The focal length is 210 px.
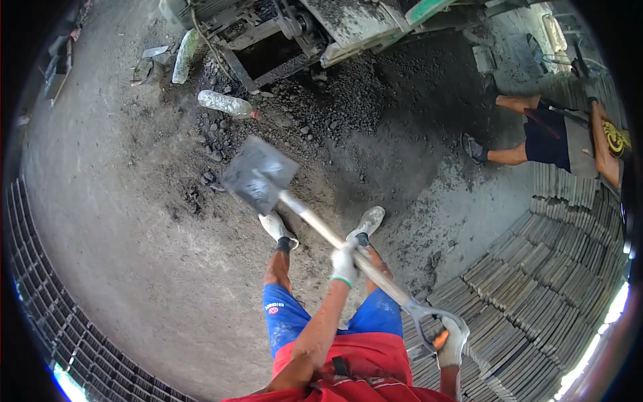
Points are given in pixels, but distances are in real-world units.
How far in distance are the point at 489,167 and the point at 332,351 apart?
1.549 metres

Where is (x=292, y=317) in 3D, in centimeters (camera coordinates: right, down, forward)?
(-8.5, 31.5, 51.3)

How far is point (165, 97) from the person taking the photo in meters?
0.724

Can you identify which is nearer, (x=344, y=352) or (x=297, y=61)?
(x=344, y=352)

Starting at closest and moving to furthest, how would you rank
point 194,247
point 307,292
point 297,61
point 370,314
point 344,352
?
point 344,352
point 370,314
point 297,61
point 194,247
point 307,292

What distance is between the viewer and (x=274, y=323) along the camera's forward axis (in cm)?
48.9

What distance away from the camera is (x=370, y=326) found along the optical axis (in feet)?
1.634

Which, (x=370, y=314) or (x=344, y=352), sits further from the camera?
(x=370, y=314)

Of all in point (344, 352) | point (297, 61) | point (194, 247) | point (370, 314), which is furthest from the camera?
point (194, 247)

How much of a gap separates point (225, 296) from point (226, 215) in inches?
21.49

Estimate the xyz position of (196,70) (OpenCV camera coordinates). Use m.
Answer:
(-0.623, -0.668, 0.715)

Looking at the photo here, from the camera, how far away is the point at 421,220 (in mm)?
1142

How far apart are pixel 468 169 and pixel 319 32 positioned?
118.7 centimetres

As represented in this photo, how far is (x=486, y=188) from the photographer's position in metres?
1.153

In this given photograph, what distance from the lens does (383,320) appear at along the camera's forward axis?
1.655 feet

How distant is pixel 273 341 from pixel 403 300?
366 millimetres

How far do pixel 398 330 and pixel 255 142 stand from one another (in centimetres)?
81.9

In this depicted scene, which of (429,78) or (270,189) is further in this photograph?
(429,78)

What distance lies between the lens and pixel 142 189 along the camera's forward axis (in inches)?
32.48

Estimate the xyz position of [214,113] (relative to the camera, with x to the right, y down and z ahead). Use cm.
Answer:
(-50.6, -42.6, 79.8)

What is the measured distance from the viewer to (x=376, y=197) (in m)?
1.056

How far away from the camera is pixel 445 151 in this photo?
104.4cm

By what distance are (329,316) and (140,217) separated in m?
1.181
